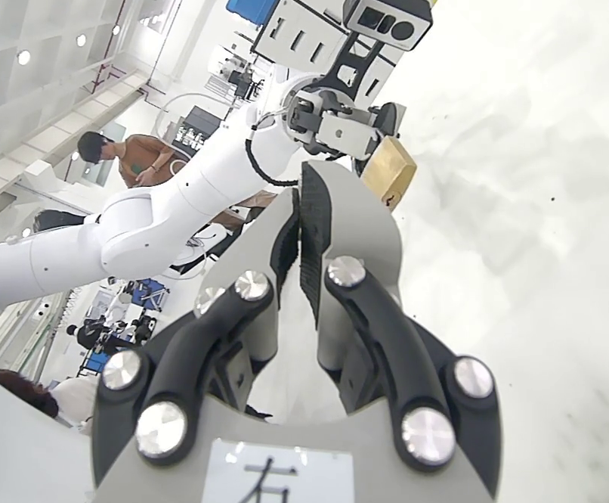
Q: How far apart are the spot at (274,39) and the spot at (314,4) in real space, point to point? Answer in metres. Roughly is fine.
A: 0.31 m
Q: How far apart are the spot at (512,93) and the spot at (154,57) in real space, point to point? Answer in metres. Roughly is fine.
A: 6.41 m
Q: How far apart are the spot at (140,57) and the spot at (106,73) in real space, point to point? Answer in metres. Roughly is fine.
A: 0.65 m
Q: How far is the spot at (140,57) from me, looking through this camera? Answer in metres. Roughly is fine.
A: About 5.29 m from the camera.
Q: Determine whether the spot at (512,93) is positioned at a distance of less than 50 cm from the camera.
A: yes
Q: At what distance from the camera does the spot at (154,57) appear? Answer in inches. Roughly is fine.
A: Approximately 209 in.
